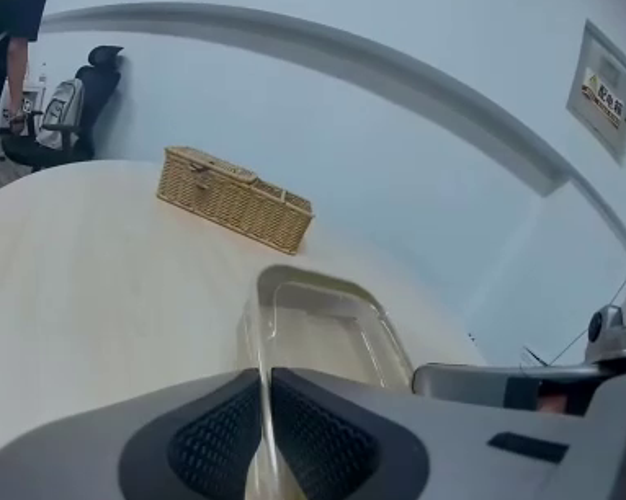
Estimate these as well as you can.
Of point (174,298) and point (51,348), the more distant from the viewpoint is point (174,298).
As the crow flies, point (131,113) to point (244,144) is 84.5 cm.
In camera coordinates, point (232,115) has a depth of 111.6 cm.
